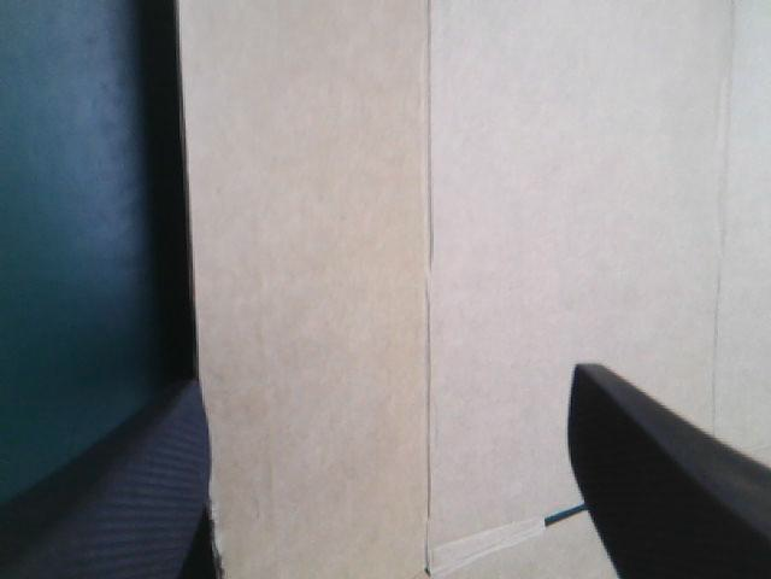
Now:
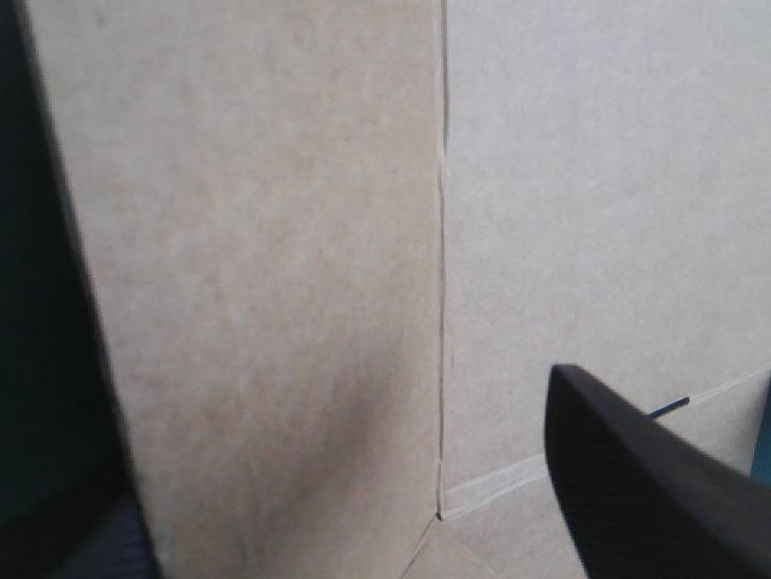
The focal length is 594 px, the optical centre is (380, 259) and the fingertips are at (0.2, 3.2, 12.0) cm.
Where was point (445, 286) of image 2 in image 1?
[430, 370]
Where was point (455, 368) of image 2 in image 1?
[439, 438]
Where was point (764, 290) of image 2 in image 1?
[691, 392]
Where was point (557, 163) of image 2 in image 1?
[511, 281]
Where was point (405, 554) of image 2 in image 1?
out of view
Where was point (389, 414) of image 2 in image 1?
[377, 456]
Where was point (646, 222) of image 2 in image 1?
[583, 329]
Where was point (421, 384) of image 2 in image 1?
[408, 443]
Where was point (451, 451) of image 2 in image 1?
[436, 512]
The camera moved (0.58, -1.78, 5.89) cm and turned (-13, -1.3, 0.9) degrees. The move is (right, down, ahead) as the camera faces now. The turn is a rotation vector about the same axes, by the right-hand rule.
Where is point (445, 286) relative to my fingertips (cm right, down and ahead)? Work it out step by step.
In image 1: (430, 370)
Lens distortion: small
With the camera's turn undone = (430, 370) rotated by (13, 1.3, -0.9) degrees = (443, 233)
Parallax in y = 233 − 286 = -53 px
Pixels from centre = 233 − 259 = -26 px
Depth = (focal length × move down − pixels from centre × move ahead) / parallax = (594 × (-1.78) − (-26) × 5.89) / (-53) = (-1057.32 − (-153.14)) / (-53) = -904.18 / (-53) = 17.1 cm
Right of the camera = (x − centre x) × depth / focal length = (445 − 380) × 17.1 / 594 = 1.9 cm
Down from the camera = (y − centre y) × depth / focal length = (286 − 259) × 17.1 / 594 = 0.8 cm
Offset = (right, down, depth) − fingertips = (1.9, 0.8, 17.1) − (0.2, 3.2, 12.0) = (1.7, -2.4, 5.1) cm
Between the fingers? no
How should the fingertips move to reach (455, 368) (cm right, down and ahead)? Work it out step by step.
In image 1: (439, 438)
Lens distortion: small
With the camera's turn undone = (439, 438) rotated by (13, 1.3, -0.9) degrees = (452, 297)
Parallax in y = 297 − 368 = -71 px
Pixels from centre = 297 − 259 = 38 px
Depth = (focal length × move down − pixels from centre × move ahead) / parallax = (594 × (-1.78) − 38 × 5.89) / (-71) = (-1057.32 − 223.82) / (-71) = -1281.14 / (-71) = 18.0 cm
Right of the camera = (x − centre x) × depth / focal length = (455 − 380) × 18.0 / 594 = 2.3 cm
Down from the camera = (y − centre y) × depth / focal length = (368 − 259) × 18.0 / 594 = 3.3 cm
Offset = (right, down, depth) − fingertips = (2.3, 3.3, 18.0) − (0.2, 3.2, 12.0) = (2.1, 0.1, 6.0) cm
Between the fingers? no
